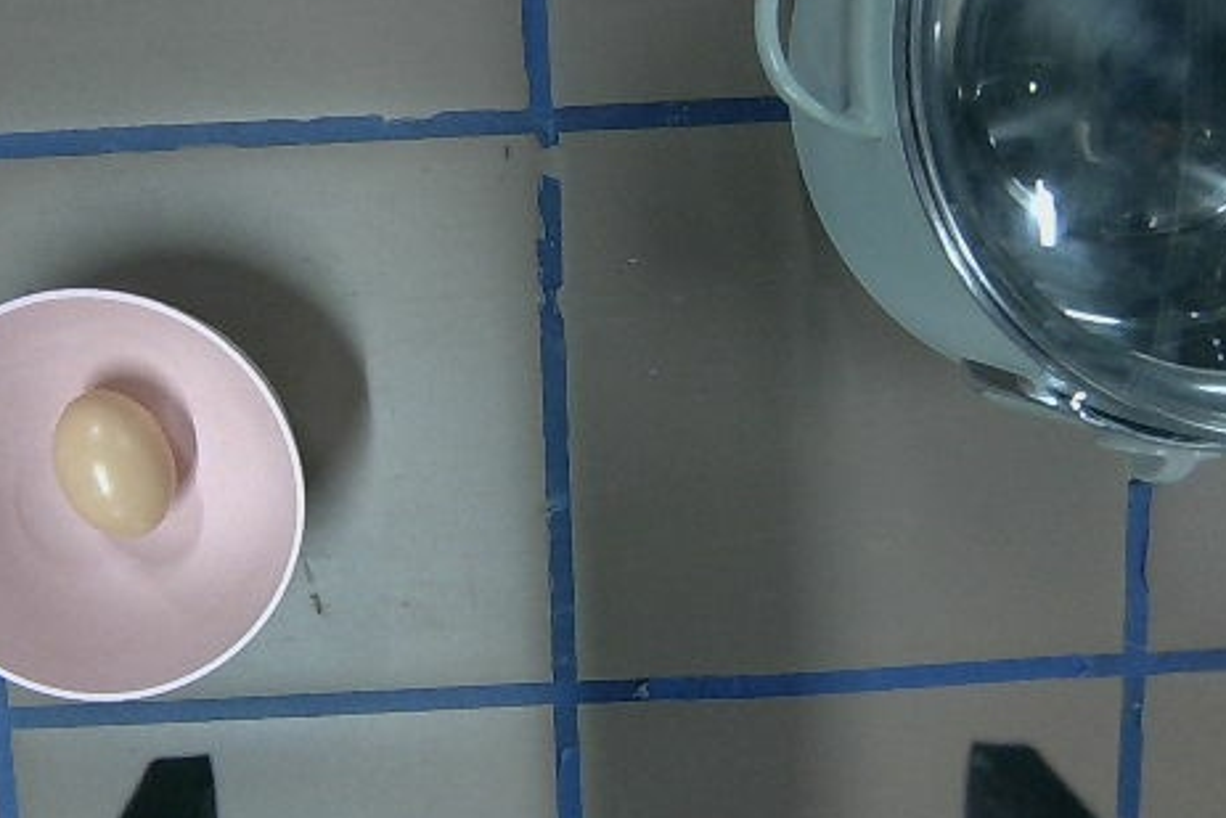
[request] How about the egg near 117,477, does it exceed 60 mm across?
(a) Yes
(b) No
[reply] b
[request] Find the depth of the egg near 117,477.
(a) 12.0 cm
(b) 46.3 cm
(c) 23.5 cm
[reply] b
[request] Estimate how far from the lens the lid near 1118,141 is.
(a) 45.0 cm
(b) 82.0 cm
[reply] a
